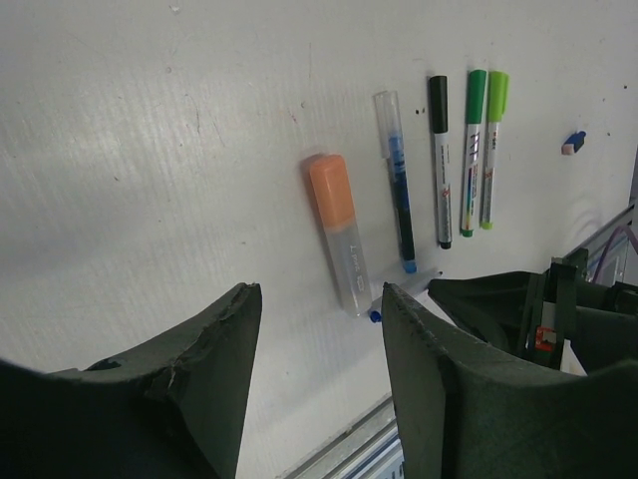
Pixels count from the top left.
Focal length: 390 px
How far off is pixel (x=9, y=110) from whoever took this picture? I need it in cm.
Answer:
Roughly 15.3 cm
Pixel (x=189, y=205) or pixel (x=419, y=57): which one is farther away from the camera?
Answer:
Pixel (x=419, y=57)
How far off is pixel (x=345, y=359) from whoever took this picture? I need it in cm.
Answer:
Roughly 30.4 cm
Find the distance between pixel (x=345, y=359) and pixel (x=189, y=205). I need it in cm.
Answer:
Roughly 17.3 cm
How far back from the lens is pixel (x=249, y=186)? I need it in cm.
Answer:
Roughly 22.2 cm
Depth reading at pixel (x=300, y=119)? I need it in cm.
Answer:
Roughly 23.2 cm
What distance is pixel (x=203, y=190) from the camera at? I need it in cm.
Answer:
Roughly 20.7 cm
